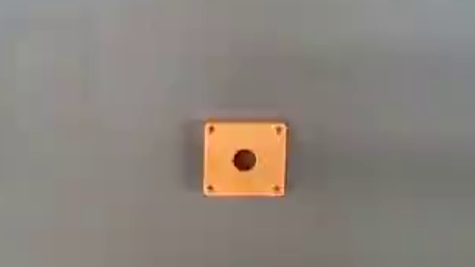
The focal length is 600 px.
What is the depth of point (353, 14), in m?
0.588
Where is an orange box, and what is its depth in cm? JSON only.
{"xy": [244, 151], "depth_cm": 58.2}
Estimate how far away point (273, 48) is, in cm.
59.3
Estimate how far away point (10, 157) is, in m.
0.610
